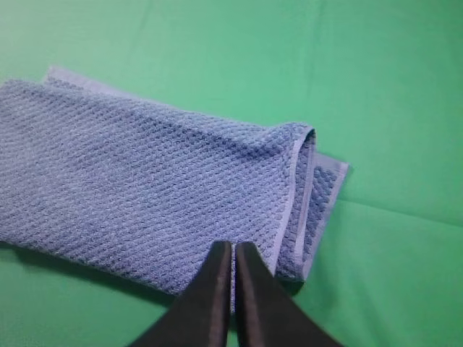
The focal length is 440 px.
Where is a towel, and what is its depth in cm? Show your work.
Location: (145, 173)
Edge pixels: (138, 282), (178, 109)
Apparent size = sqrt((178 - 138)^2 + (282 - 109)^2) = 178 px
True size: about 19.9 cm
Distance from the camera = focal length * true size / apparent size = 440 * 19.9 / 178 = 49.2 cm
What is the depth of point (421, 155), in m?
0.482
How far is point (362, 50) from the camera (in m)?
0.548
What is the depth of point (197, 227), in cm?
45.0
